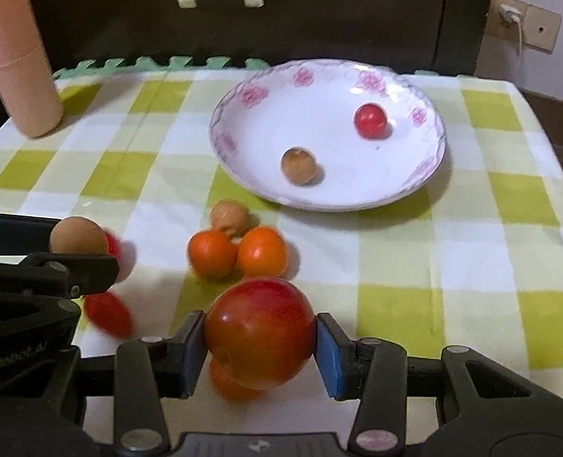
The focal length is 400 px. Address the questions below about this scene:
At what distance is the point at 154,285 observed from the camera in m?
0.256

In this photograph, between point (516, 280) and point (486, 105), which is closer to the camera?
point (516, 280)

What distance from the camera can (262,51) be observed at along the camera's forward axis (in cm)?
42.0

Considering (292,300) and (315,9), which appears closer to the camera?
(292,300)

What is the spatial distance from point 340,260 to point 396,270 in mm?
38

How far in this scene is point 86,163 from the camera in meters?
0.333

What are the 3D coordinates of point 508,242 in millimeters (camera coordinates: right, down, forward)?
(170, 10, 264)

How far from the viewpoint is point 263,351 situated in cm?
12.2

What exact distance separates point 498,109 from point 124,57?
440mm

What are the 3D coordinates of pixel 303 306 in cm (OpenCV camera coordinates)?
(0.7, 2.6, 13.3)

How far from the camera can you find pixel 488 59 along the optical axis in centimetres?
72.2

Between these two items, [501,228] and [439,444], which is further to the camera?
[501,228]

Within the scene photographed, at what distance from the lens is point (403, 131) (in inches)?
12.77

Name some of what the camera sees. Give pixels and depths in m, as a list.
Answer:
- white flowered bowl [255,124]: 0.337 m
- small brown fruit [298,165]: 0.281 m
- pink ribbed cylinder [11,49]: 0.277 m
- small red tomato [371,120]: 0.314 m
- large red apple [261,331]: 0.122 m

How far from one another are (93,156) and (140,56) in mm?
183

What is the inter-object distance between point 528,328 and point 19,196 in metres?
0.420

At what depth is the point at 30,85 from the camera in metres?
0.316

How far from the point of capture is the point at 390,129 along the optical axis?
1.081 feet
